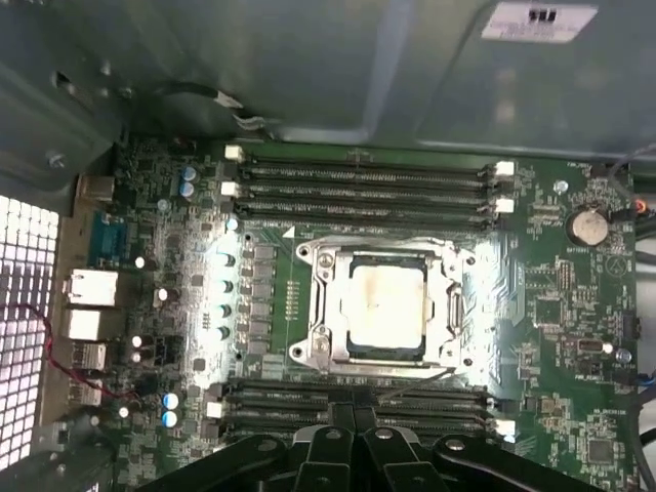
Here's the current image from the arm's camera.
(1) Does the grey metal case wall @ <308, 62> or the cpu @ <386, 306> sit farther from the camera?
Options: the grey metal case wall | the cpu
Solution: the cpu
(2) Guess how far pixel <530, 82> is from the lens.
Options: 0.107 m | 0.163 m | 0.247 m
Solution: 0.163 m
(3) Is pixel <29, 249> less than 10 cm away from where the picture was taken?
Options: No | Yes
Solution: No
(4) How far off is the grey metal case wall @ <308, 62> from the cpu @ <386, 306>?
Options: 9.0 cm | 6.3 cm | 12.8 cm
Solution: 12.8 cm
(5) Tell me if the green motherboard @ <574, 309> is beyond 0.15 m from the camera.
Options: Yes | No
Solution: Yes
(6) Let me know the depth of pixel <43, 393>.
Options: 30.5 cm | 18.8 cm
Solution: 18.8 cm
